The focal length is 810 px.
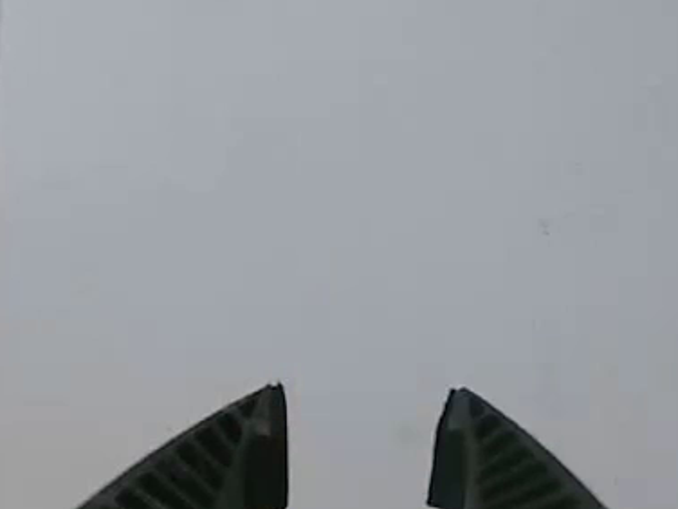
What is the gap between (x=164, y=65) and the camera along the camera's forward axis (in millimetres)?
398

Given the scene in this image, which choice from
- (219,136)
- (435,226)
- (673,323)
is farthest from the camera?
(219,136)

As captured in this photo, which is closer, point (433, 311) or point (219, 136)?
point (433, 311)

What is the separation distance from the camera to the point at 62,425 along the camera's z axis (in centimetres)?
42.4

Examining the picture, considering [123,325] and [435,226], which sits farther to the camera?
[123,325]

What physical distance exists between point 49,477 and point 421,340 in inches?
8.67

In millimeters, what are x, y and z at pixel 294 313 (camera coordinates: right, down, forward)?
(-20, 26, 364)

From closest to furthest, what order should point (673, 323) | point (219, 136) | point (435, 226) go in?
1. point (673, 323)
2. point (435, 226)
3. point (219, 136)

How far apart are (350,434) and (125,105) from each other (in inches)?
7.82

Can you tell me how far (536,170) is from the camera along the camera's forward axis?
0.32m

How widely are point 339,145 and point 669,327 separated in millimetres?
153

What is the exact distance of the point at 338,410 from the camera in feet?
1.16

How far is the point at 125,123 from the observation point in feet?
1.34

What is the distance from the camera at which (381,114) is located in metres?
0.34

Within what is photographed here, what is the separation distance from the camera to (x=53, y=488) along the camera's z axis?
1.393 ft

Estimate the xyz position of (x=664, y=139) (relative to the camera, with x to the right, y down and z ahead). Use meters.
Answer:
(0.118, -0.041, 0.293)

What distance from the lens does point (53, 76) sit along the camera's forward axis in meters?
0.43

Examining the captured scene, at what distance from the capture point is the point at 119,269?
1.342 ft

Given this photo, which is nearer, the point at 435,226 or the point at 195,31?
the point at 435,226

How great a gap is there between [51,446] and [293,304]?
16.3 centimetres

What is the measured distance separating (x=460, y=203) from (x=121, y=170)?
180mm

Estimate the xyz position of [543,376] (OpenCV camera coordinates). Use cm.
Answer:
(7.9, 4.7, 31.4)

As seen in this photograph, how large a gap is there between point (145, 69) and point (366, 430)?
20.7 centimetres
